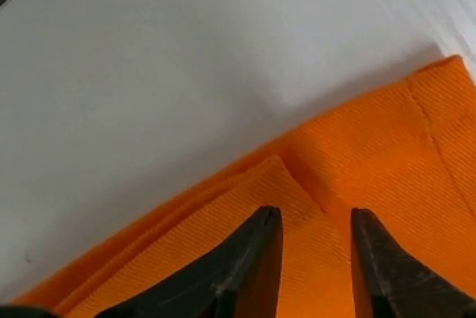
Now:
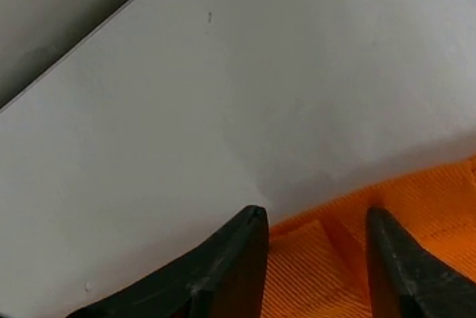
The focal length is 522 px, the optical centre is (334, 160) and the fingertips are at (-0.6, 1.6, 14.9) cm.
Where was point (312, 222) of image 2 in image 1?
[271, 156]
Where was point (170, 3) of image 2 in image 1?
out of view
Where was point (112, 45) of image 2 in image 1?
[27, 14]
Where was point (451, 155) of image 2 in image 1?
[389, 76]
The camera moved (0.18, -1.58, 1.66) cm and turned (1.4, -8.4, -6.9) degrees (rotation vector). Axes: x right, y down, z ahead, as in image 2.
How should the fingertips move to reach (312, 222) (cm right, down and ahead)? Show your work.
In image 1: (271, 156)
Lens distortion: small
Corrected for the turn = (271, 156) rotated by (-1.4, 8.4, 6.9) degrees = (348, 166)
Shift in y = 166 − 222 = -56 px
Pixels from centre = 166 − 160 = 6 px
Depth = (focal length × move down − pixels from centre × move ahead) / shift = (522 × (-1.58) − 6 × 1.66) / (-56) = (-824.76 − 9.96) / (-56) = -834.72 / (-56) = 14.9 cm
Right of the camera = (x − centre x) × depth / focal length = (312 − 334) × 14.9 / 522 = -0.6 cm
Down from the camera = (y − centre y) × depth / focal length = (222 − 160) × 14.9 / 522 = 1.8 cm
From the fingertips = (right, down, depth) − fingertips = (-0.6, 1.8, 14.9) − (-0.6, 1.6, 14.9) = (0.0, 0.2, 0.0) cm
If I closed now, would that point be between the fingertips? yes
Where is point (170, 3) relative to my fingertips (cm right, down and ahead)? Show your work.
In image 1: out of view, so can't triangulate
Depth by eye ≈ 14.2 cm
Right of the camera = (x − centre x) × depth / focal length = (170 − 334) × 14.2 / 522 = -4.5 cm
Down from the camera = (y − centre y) × depth / focal length = (3 − 160) × 14.2 / 522 = -4.3 cm
From the fingertips = (right, down, depth) − fingertips = (-4.5, -4.3, 14.2) − (-0.6, 1.6, 14.9) = (-3.9, -5.9, -0.7) cm
If I closed now, would that point be between the fingertips? no
